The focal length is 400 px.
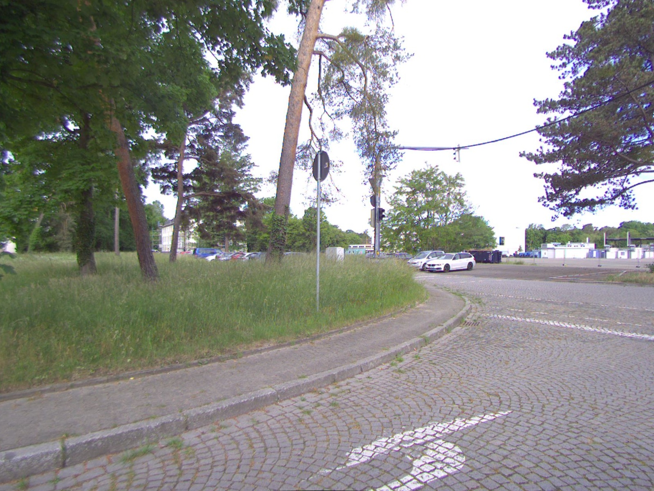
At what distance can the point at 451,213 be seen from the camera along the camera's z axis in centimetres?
4615

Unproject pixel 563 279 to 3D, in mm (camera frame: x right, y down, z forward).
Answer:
(12390, 1688, 21165)

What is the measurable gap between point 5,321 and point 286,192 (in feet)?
32.8

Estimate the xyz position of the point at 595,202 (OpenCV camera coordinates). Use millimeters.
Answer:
(17973, -2749, 27135)

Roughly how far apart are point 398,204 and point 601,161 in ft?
60.2

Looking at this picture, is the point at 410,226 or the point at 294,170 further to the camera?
the point at 410,226

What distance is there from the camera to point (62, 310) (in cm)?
546

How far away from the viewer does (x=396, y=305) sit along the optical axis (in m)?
9.96

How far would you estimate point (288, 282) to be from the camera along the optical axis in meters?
8.13

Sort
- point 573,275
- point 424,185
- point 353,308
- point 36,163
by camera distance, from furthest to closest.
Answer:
point 424,185
point 573,275
point 36,163
point 353,308

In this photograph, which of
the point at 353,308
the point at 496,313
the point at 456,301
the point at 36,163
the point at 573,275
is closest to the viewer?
the point at 353,308

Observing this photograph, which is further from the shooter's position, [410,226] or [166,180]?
[410,226]

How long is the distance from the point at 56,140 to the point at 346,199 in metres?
11.7

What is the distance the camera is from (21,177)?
49.9 feet

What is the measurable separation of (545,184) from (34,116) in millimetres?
28755

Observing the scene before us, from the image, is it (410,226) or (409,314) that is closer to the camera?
(409,314)

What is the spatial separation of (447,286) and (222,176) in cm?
1912

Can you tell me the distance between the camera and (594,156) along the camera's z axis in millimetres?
22908

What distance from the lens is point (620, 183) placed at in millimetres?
29027

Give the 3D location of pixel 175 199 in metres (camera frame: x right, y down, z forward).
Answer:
(-10.47, -3.00, 27.65)

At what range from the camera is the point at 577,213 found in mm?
29009

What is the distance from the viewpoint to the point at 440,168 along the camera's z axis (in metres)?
46.3

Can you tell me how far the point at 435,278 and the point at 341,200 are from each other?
805 cm
